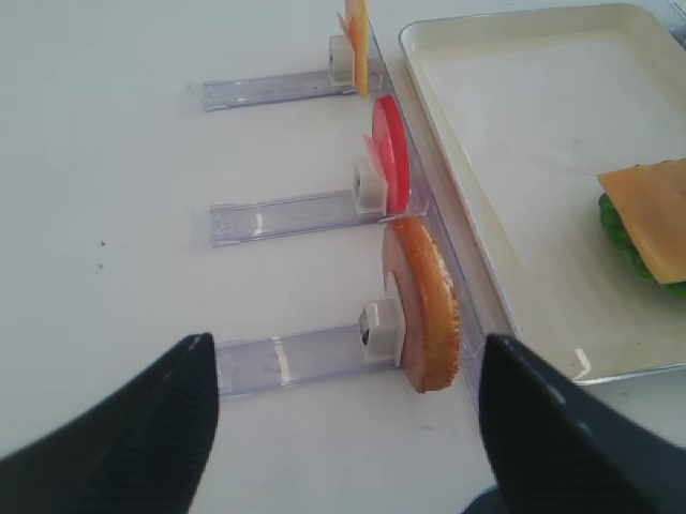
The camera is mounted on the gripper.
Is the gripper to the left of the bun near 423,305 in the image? yes
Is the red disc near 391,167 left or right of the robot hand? right
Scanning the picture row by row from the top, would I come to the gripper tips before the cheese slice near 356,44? no
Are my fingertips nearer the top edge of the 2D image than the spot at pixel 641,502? yes
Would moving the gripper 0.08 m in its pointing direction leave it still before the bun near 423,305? yes
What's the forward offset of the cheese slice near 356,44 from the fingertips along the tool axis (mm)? approx. 370 mm
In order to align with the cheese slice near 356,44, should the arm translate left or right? right
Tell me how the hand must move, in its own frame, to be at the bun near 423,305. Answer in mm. 39 mm right, 57 mm down, 124 mm forward
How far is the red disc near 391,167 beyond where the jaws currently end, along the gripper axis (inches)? approx. 10 in
